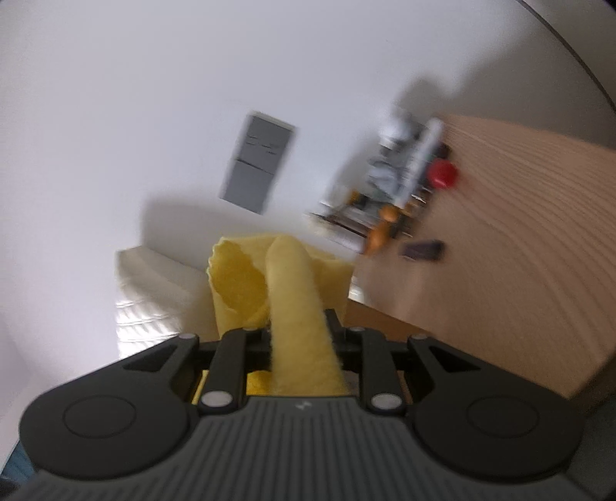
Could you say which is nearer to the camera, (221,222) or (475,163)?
(475,163)

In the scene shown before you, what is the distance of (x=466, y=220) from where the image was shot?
0.790ft

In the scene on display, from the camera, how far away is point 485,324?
0.164 metres

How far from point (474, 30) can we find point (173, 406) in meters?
0.626

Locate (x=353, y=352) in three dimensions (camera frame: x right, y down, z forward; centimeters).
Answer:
(1.7, 3.3, 8.8)

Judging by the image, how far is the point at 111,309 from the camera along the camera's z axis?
2.548ft

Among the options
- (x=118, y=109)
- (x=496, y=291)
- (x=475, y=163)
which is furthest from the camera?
(x=118, y=109)

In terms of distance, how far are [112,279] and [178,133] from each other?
0.494 metres

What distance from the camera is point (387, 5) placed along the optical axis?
358 mm

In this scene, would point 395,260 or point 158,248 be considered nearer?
point 395,260

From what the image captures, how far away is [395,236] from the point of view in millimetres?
394

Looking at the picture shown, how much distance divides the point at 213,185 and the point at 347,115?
292 millimetres

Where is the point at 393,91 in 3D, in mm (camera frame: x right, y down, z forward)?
(157, -268, 428)

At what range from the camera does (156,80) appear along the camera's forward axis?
464 mm

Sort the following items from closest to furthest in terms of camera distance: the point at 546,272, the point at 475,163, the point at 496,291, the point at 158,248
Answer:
the point at 546,272 < the point at 496,291 < the point at 475,163 < the point at 158,248

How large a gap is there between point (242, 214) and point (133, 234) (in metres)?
0.310

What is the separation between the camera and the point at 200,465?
0.123 ft

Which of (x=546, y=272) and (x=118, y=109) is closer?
(x=546, y=272)

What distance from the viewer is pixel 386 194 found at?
435 mm

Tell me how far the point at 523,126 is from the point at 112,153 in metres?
0.741

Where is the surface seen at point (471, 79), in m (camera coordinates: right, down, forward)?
(0.303, -0.301, 0.389)

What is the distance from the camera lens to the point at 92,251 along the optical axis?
0.686 m

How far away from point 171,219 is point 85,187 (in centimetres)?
29.2
